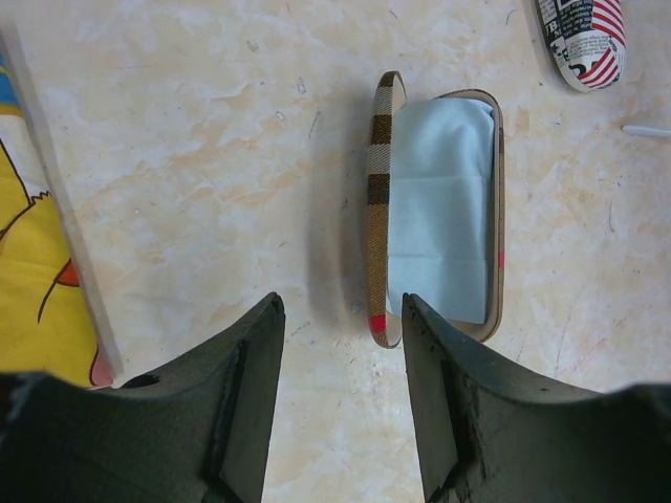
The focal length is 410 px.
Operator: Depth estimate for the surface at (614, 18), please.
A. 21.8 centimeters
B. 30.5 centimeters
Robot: B. 30.5 centimeters
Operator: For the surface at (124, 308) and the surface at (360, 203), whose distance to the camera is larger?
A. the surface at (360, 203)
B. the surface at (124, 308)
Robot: A. the surface at (360, 203)
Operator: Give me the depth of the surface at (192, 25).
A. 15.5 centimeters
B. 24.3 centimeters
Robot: B. 24.3 centimeters
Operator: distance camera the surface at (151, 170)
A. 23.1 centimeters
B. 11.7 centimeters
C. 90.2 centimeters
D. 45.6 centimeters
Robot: A. 23.1 centimeters
